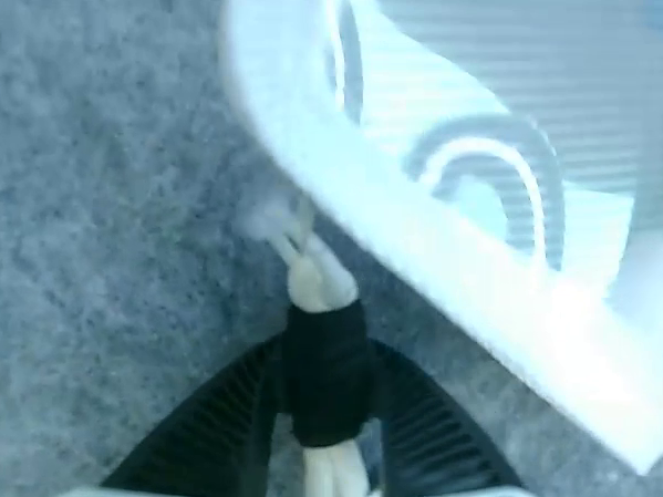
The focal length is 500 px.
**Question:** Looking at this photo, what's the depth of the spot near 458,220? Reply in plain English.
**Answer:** About 0.126 meters.

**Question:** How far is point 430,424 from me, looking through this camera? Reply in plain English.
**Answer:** I'd say 0.093 meters.

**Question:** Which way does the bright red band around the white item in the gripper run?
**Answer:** The band around the white item is black, not red.

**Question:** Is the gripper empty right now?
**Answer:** No, it's holding a white item with a dark band around it.

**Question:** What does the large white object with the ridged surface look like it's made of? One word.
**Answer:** Plastic.

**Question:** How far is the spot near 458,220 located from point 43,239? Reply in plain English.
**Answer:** Just about 0.106 meters.

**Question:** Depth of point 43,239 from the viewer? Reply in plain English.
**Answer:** It's about 0.130 meters away.

